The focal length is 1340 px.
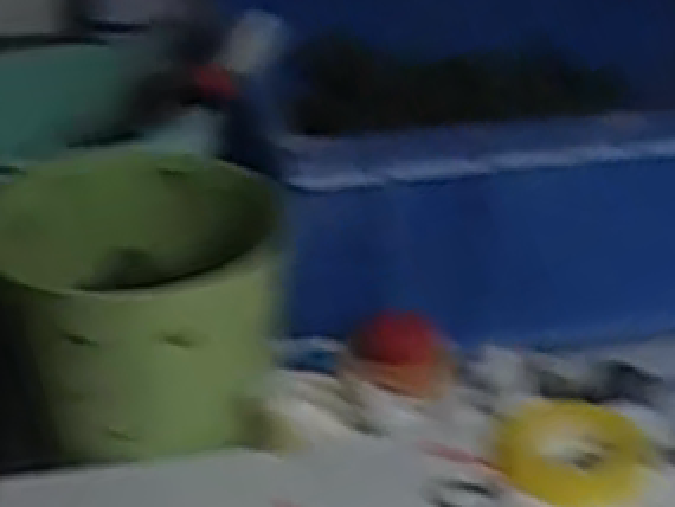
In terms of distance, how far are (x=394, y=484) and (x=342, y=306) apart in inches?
6.38

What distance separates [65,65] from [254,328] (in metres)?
0.25

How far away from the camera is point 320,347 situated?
0.59 metres

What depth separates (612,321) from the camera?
0.68 m

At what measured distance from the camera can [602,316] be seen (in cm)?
67.6

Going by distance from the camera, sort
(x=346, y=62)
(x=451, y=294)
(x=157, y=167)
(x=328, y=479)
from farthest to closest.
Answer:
(x=346, y=62) > (x=451, y=294) > (x=157, y=167) > (x=328, y=479)

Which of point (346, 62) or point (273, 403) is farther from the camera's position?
point (346, 62)

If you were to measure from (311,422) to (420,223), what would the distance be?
12.1 centimetres

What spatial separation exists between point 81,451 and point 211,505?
0.05m

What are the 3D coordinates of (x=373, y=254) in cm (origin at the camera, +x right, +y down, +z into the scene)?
(1.6, 0.1, 61.8)

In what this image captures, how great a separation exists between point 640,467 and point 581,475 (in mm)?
24

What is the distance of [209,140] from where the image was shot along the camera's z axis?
60.2cm

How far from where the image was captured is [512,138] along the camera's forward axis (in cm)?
58.3

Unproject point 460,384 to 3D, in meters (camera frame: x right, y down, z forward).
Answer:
(0.053, 0.056, 0.571)

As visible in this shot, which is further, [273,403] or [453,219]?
[453,219]

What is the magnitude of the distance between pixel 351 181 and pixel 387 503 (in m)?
0.15

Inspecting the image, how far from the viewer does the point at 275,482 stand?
19.46 inches

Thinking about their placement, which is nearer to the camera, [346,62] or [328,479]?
[328,479]

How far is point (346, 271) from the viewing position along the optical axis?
62.4 cm

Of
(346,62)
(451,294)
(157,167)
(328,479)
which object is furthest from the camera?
(346,62)

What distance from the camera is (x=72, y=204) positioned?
22.30 inches

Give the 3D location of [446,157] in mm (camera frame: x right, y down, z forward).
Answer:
(47, -41, 575)

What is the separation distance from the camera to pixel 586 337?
683 mm
